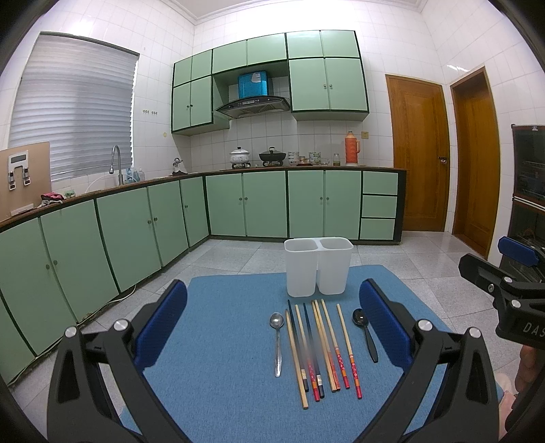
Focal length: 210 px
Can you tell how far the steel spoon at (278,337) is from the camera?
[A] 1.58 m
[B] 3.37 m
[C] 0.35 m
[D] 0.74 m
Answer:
C
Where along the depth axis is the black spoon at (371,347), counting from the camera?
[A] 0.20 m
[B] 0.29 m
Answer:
B
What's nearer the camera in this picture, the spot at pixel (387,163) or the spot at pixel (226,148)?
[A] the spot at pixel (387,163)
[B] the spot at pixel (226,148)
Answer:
A
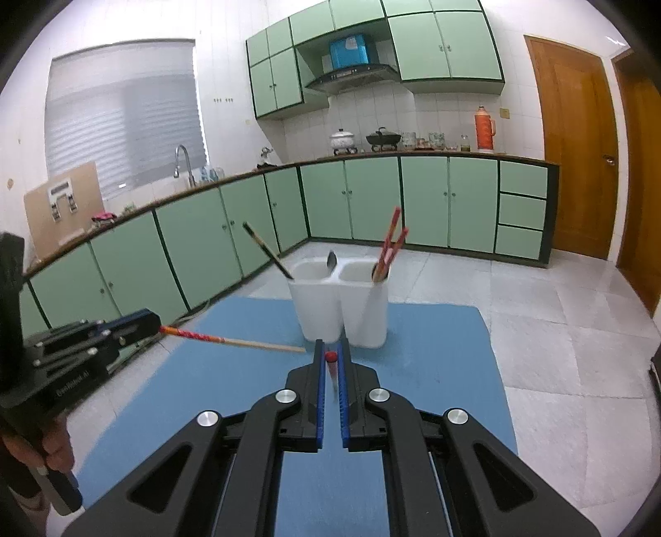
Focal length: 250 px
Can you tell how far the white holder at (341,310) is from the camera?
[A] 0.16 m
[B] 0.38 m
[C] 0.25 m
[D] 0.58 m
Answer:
B
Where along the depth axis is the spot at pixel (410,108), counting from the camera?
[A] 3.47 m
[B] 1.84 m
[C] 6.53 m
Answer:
B
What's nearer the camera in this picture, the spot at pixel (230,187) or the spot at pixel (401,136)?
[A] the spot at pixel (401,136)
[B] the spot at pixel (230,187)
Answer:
B
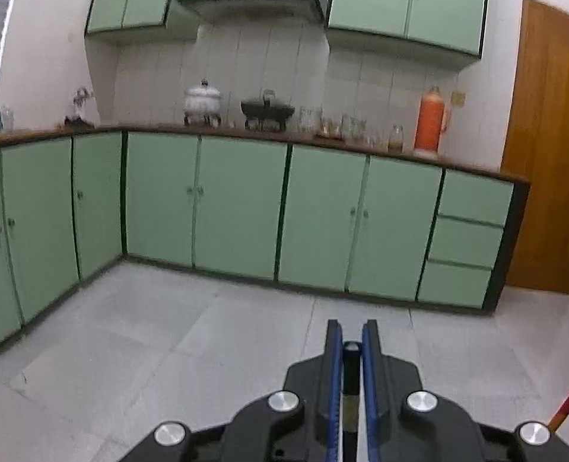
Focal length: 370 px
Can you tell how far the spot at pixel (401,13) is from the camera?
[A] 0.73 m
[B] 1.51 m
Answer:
B
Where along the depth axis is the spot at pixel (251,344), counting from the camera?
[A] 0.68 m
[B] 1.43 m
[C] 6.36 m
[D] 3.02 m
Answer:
B
